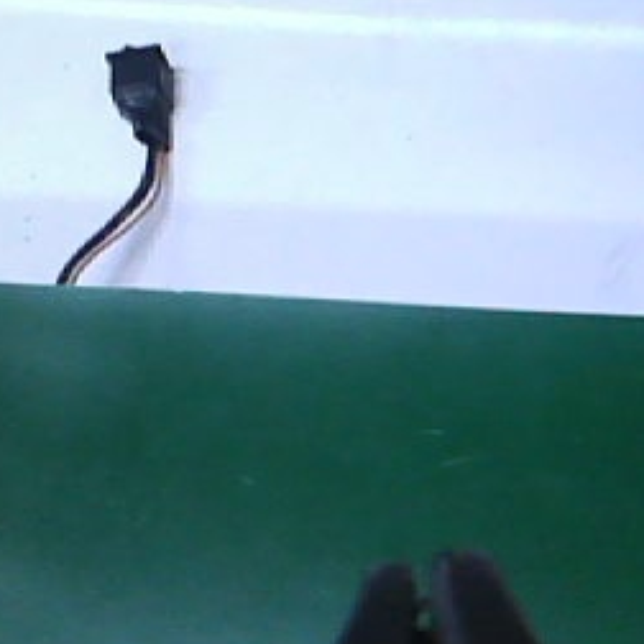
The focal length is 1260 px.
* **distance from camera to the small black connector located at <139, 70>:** 45.2 centimeters
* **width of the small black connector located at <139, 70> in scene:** 2.2 centimeters
